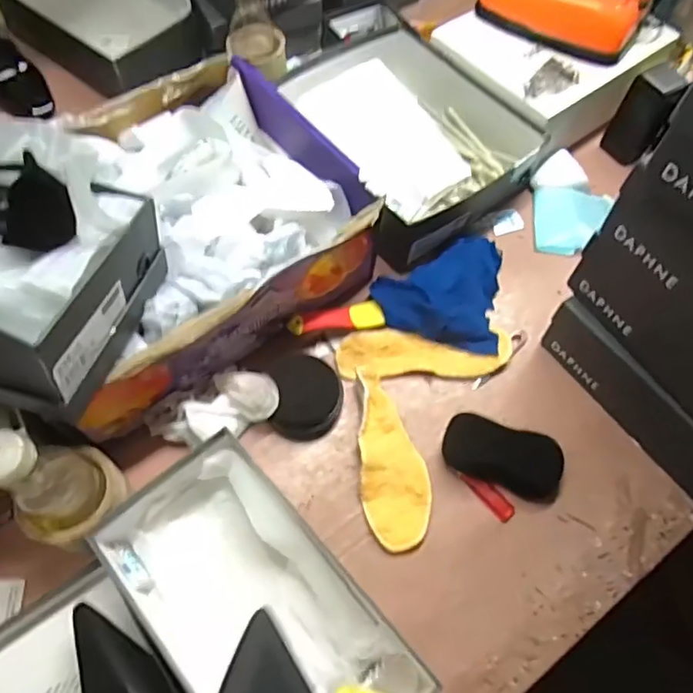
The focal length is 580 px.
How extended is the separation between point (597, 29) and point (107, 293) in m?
0.716

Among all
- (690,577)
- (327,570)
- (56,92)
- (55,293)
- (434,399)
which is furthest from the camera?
(690,577)

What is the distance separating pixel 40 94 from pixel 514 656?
97.1 cm

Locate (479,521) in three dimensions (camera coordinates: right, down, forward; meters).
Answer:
(0.140, 0.184, 0.607)

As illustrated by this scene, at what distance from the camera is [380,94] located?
82.7 centimetres

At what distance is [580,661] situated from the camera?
1236mm

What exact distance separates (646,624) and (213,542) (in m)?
1.027

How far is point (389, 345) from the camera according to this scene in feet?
2.283

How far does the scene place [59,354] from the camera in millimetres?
433

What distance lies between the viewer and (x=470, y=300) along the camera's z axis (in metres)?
0.709

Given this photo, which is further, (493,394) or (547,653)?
(493,394)

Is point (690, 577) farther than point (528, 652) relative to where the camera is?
Yes

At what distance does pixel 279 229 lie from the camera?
23.82 inches

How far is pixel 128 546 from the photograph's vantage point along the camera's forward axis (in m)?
0.567

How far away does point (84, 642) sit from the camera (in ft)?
1.622

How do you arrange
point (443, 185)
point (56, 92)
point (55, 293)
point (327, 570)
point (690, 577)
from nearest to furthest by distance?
point (55, 293), point (327, 570), point (443, 185), point (56, 92), point (690, 577)

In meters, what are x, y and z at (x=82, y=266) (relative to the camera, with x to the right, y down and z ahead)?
(-0.206, -0.063, 0.449)

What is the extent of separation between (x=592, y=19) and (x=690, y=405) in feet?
1.746

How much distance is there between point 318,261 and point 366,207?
0.079 metres

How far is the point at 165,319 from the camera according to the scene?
547 millimetres

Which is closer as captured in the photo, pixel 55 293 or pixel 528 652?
pixel 55 293

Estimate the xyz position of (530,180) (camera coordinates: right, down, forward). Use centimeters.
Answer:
(25.9, -23.4, 81.6)

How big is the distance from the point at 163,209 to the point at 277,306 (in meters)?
0.175
